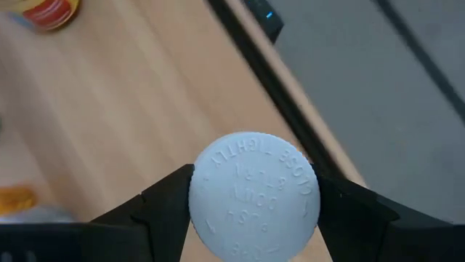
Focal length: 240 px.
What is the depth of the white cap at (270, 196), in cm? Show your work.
Physical span ≈ 4.7 cm
Opposite edges: (189, 196), (319, 196)
Span in pixels = 319 - 189 = 130 px
Depth = focal length * physical span / span in pixels = 240 * 4.7 / 130 = 8.7 cm
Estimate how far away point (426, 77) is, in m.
1.130
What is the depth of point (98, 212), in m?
0.272
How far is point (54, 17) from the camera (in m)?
0.225
